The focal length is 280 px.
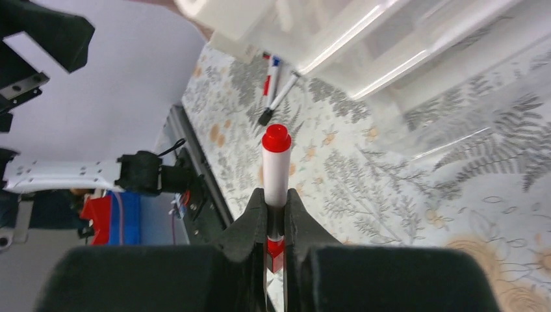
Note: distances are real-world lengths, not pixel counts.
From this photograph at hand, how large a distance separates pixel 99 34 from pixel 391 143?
0.718 m

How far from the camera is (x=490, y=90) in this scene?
9.31 inches

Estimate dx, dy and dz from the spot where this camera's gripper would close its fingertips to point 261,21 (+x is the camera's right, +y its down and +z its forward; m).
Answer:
(-0.009, -0.099, 0.015)

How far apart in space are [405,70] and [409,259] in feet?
0.740

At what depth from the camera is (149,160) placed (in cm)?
57.6

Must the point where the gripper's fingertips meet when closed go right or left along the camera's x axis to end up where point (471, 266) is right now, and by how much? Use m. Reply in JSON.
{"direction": "right", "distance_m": 0.023}

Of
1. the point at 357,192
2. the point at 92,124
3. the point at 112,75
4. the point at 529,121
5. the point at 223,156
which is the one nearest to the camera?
the point at 529,121

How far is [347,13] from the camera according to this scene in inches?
6.94

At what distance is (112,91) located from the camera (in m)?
0.756

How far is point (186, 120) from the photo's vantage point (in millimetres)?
755

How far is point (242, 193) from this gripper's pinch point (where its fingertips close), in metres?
0.353

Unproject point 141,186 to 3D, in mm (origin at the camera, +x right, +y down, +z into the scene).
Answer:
(-270, 54, 555)

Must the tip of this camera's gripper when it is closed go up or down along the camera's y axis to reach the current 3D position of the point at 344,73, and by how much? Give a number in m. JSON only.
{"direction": "up", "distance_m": 0.090}

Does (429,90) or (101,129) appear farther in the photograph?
(101,129)

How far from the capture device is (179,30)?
740mm

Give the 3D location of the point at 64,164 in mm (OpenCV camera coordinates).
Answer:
(-414, 11, 538)

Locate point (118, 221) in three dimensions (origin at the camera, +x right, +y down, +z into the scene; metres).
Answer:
(-0.501, 0.195, 0.875)

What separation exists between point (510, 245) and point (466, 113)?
0.113m

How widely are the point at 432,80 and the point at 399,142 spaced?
0.218 feet

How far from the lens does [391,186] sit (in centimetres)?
28.9

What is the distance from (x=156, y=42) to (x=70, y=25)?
0.549 metres

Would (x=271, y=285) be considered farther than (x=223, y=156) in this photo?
No

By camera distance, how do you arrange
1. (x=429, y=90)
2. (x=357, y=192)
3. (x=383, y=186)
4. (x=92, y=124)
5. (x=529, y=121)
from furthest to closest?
(x=92, y=124), (x=357, y=192), (x=383, y=186), (x=429, y=90), (x=529, y=121)

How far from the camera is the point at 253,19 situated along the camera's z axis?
6.30 inches

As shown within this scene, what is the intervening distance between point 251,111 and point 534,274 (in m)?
0.425

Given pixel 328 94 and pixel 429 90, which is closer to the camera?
pixel 429 90

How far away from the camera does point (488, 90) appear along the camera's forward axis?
0.237 metres
